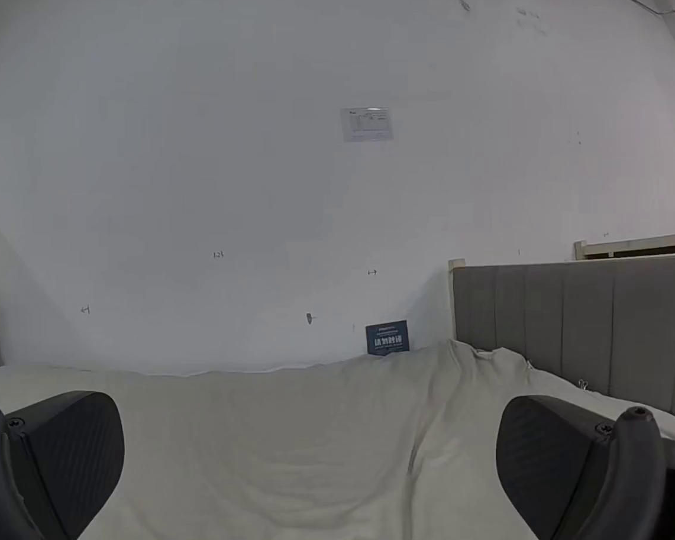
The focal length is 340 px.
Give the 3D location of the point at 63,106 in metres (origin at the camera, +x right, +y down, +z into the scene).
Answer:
(-1.375, -0.790, 1.163)

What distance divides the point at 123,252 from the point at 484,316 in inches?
55.85

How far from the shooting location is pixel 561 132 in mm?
1541

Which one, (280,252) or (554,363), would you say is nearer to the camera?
(554,363)

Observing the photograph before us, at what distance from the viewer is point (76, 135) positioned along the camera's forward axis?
118.2cm

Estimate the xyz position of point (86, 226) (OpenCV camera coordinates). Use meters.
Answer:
(-1.104, -0.164, 1.199)

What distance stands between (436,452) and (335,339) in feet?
2.70

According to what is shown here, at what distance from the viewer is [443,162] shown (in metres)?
1.42

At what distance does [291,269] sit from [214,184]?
1.559 feet

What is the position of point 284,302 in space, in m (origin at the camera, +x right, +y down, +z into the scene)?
(-0.210, 0.131, 1.322)

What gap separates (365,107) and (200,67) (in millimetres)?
795

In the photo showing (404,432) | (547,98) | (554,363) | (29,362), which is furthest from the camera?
(547,98)

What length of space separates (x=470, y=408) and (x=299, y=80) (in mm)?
1402

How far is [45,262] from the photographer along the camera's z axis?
1.17 metres

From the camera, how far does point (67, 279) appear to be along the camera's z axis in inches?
46.58

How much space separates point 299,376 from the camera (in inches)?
44.06

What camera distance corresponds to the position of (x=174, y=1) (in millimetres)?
1240

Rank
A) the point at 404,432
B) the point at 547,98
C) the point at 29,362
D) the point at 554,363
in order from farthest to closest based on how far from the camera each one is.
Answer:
the point at 547,98 > the point at 29,362 > the point at 554,363 > the point at 404,432

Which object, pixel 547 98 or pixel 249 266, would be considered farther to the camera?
pixel 547 98

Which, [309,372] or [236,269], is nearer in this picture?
[309,372]

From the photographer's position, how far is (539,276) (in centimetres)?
77.4

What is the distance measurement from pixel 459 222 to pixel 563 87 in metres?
1.23

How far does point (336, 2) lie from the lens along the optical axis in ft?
4.44
